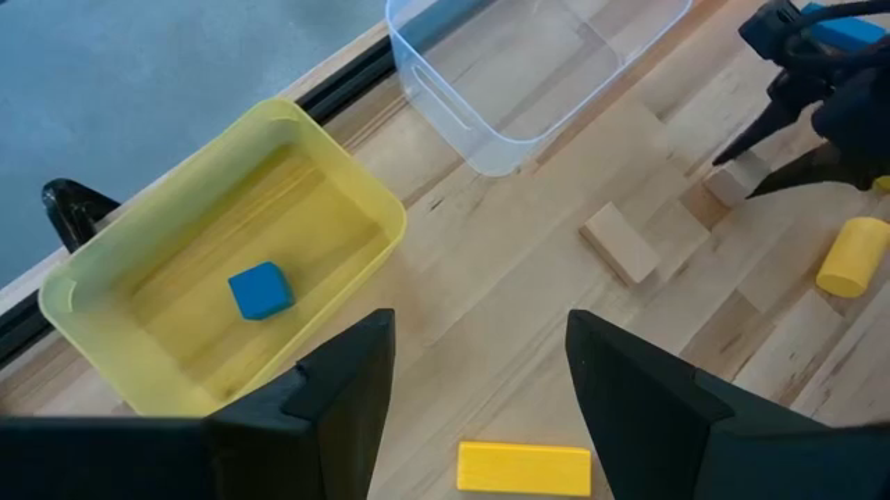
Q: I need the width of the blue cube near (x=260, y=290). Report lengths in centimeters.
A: Width-wise, the blue cube near (x=260, y=290) comes in at 3.3cm.
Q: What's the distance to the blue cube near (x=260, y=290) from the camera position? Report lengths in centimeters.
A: The camera is separated from the blue cube near (x=260, y=290) by 29.3cm.
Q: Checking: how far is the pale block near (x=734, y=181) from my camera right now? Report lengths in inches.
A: From the viewpoint of this photo, the pale block near (x=734, y=181) is 14.3in away.
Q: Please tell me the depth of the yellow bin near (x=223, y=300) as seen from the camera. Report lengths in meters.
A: Relative to the camera, the yellow bin near (x=223, y=300) sits at a depth of 0.317m.
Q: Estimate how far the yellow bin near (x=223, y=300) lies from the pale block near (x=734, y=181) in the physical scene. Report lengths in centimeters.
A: The Euclidean distance from the pale block near (x=734, y=181) to the yellow bin near (x=223, y=300) measures 40.6cm.
